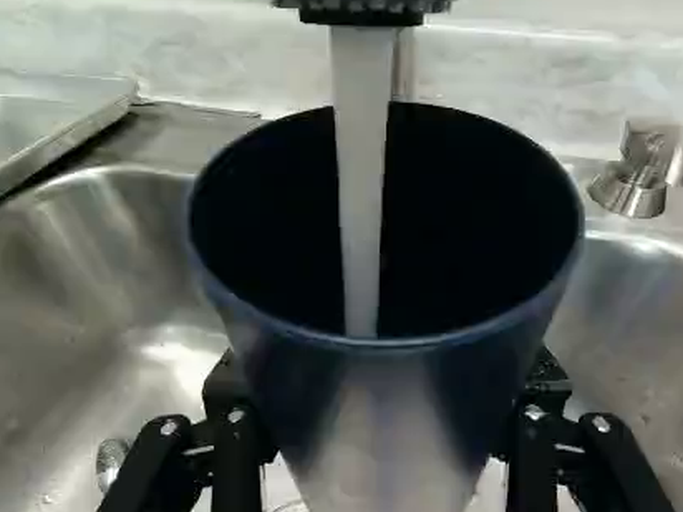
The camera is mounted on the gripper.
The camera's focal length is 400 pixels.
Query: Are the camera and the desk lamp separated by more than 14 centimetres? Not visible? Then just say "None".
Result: None
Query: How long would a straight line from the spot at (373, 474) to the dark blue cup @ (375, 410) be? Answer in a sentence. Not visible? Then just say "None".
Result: The spot at (373, 474) and the dark blue cup @ (375, 410) are 2.8 centimetres apart.
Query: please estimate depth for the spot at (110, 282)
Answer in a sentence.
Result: The estimated depth of the spot at (110, 282) from the camera is 36.9 centimetres.
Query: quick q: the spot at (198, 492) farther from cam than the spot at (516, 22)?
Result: no
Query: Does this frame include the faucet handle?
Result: yes
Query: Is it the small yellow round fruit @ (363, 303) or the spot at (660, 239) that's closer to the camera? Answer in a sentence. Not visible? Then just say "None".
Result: None
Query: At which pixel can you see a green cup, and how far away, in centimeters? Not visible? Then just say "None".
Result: None
